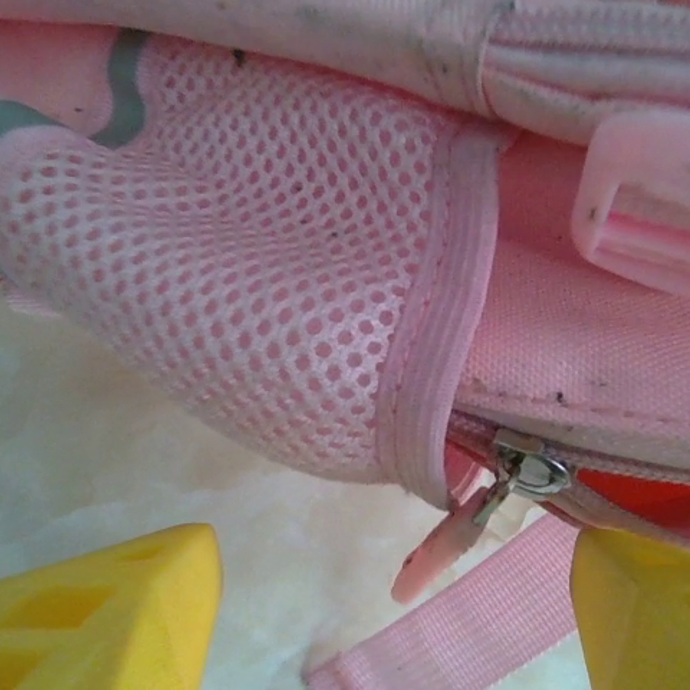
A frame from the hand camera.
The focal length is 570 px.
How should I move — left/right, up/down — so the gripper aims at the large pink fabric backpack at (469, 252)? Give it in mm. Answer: The alignment correction needed for the large pink fabric backpack at (469, 252) in the gripper's frame is 10 millimeters right and 45 millimeters up.
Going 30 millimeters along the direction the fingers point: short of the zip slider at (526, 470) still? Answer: Nope
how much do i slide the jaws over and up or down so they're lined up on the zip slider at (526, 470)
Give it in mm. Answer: To line the gripper up with the zip slider at (526, 470), it should move 22 millimeters right and 6 millimeters up.
